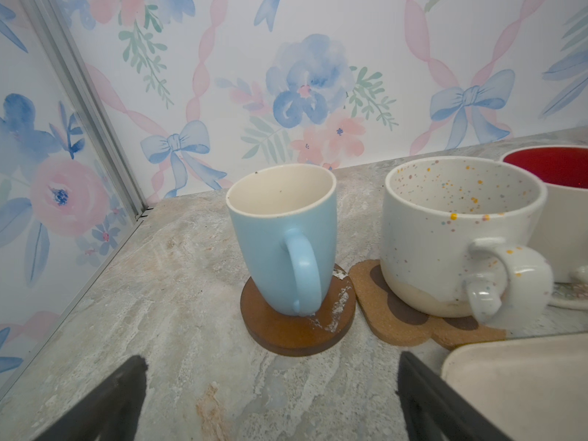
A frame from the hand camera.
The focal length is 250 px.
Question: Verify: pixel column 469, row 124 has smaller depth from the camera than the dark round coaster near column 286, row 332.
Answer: Nope.

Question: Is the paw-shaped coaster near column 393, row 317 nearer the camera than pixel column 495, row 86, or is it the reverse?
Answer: The paw-shaped coaster near column 393, row 317.

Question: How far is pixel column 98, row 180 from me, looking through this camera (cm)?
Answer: ~43.6 cm.

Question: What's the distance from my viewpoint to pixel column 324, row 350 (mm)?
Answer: ~201 mm.

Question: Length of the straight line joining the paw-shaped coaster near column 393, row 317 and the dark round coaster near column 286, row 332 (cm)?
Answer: ~8.9 cm.

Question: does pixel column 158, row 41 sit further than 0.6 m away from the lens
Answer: Nope.

